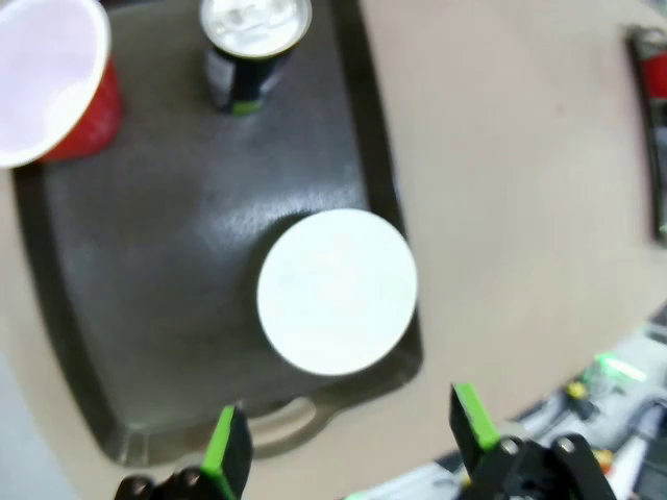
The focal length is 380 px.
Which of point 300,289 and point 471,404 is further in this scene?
point 300,289

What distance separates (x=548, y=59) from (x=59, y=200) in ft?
1.689

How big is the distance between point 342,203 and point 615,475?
1.050m

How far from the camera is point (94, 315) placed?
9.69 inches

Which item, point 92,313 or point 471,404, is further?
point 92,313

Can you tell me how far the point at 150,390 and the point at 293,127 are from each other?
0.237 metres

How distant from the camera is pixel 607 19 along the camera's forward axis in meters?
0.390

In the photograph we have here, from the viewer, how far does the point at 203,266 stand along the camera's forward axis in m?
0.270

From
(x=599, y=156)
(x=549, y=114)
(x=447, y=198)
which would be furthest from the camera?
(x=599, y=156)

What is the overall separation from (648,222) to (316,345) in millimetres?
593

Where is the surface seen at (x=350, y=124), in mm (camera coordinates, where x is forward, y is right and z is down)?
(293, 14, -106)

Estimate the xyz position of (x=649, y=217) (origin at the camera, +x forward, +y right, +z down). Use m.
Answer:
(0.471, 0.529, -0.064)

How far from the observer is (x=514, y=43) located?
0.337 meters

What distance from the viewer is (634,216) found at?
0.452m

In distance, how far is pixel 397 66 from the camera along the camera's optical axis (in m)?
0.301

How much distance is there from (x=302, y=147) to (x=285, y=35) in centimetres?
12.8

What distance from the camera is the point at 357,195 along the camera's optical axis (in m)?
0.302

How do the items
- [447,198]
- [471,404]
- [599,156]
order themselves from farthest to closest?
[599,156]
[447,198]
[471,404]

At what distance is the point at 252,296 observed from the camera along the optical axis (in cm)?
28.6

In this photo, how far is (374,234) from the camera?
0.255 metres

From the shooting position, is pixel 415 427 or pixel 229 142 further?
pixel 415 427

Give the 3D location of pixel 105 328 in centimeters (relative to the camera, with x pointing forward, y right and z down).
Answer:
(25.0, -17.4, 5.6)

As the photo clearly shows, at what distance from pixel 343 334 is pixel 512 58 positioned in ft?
1.104
